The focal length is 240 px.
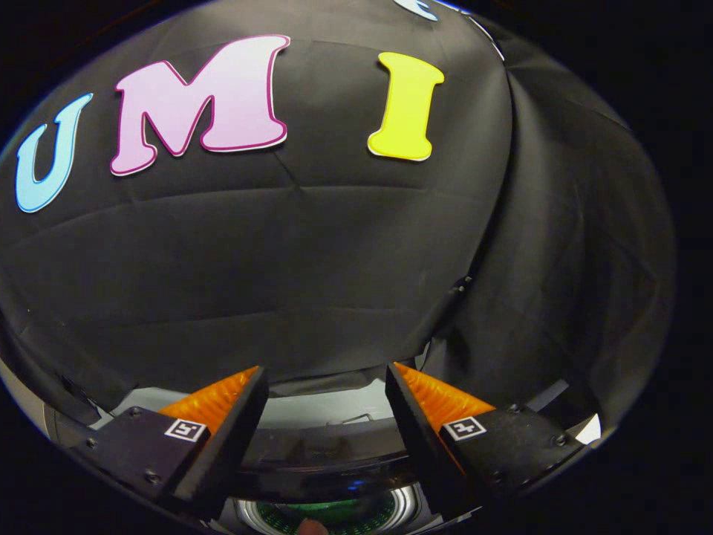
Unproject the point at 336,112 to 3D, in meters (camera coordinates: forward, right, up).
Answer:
(0.351, -0.026, 0.319)

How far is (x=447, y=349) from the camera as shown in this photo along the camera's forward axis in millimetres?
784

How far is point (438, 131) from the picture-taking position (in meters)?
0.42

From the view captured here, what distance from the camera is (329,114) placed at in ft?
1.15

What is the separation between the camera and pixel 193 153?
0.31 meters

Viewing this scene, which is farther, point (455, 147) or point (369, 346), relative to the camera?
point (369, 346)

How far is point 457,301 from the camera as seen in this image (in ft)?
2.42

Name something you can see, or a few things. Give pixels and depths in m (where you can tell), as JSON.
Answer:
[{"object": "pale ledge", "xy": [324, 409], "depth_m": 0.657}, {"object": "washing machine", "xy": [324, 446]}, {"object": "black cloth wall", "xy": [294, 260], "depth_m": 0.491}]

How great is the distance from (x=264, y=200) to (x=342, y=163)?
0.16 metres

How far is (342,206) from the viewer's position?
465 mm

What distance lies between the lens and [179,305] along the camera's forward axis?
17.38 inches

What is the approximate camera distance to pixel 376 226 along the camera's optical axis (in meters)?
0.51

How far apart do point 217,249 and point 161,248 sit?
0.408ft

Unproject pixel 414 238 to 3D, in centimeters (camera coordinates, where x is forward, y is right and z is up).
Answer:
(56.2, 13.7, 7.8)

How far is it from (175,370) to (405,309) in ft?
2.43

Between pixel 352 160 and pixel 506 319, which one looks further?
pixel 506 319

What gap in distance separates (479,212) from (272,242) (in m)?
0.52

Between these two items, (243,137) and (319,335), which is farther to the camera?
(319,335)
